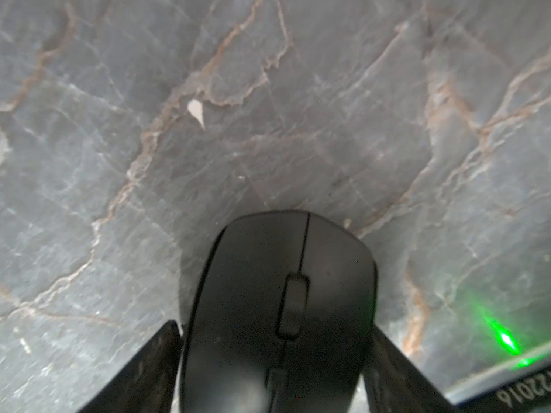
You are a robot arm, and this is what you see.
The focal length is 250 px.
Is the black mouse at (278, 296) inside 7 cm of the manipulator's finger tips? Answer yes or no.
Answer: yes
